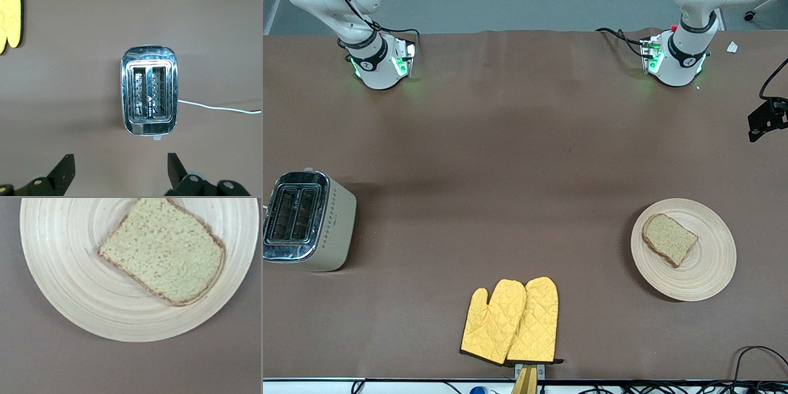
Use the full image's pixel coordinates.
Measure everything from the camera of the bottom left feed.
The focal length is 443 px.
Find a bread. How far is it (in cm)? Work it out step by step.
Pixel: (163, 260)
Endpoints: (125, 218), (211, 285)
Apparent size = √((211 - 125)² + (285 - 218)²) = 109 px
Actual size ≈ 14.0 cm
Distance from the camera = focal length × actual size / apparent size = 443 × 14.0 / 109 = 56.9 cm
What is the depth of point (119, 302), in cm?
59.2
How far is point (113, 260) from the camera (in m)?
0.578
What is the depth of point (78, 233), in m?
0.586
